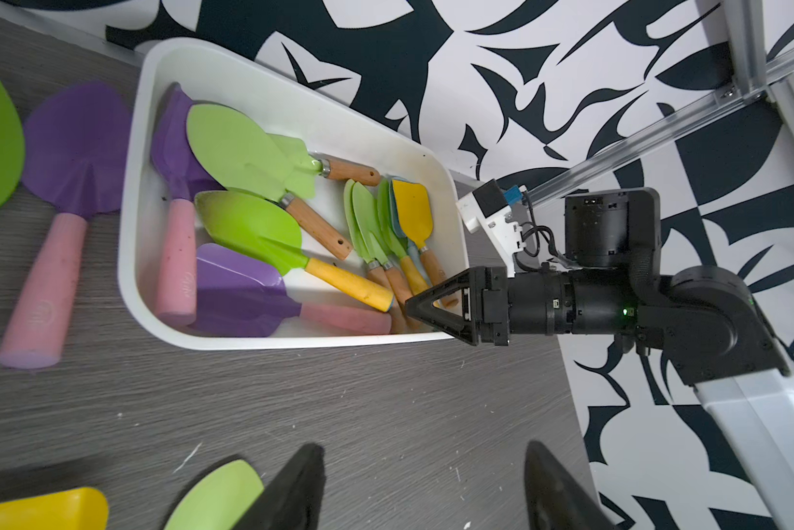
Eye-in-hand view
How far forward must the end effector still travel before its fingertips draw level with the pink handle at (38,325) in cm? 10.5 centimeters.
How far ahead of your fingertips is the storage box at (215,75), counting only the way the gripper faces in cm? 28.1 centimeters.
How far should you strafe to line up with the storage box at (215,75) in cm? Left 18.4 centimeters.
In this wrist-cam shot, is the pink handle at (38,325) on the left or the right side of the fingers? Left.
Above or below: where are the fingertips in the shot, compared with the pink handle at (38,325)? Below.
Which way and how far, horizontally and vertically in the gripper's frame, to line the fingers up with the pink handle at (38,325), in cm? Left 23.6 centimeters, down 2.7 centimeters.
